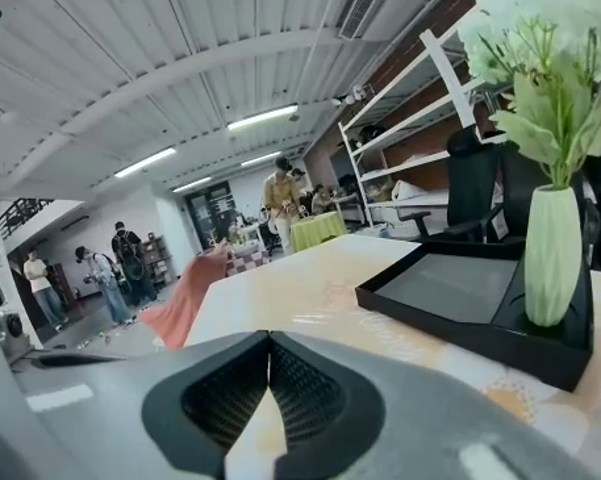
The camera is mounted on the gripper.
Q1. Let me check the distance from the spot at x=212, y=69 to the spot at x=109, y=104. Use m. Format: JSON
A1. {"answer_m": 1.28}

Q2. Report the depth value at the spot at x=245, y=154. Use m. Format: JSON
A2. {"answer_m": 4.91}

Q3. Now determine: the spot at x=195, y=157 or the spot at x=205, y=220, which is farther from the camera? Format: JSON
A3. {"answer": "spot at x=205, y=220"}

Q4. distance from camera to the spot at x=271, y=195? Use m. Format: JSON
A4. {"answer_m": 2.68}

Q5. Is the spot at x=109, y=104 nearer the camera than the spot at x=134, y=180, or is it the reverse? Format: JSON
A5. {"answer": "spot at x=109, y=104"}

Q6. What is the distance between the camera and the spot at x=212, y=69? Use m. Format: JSON
A6. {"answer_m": 1.78}

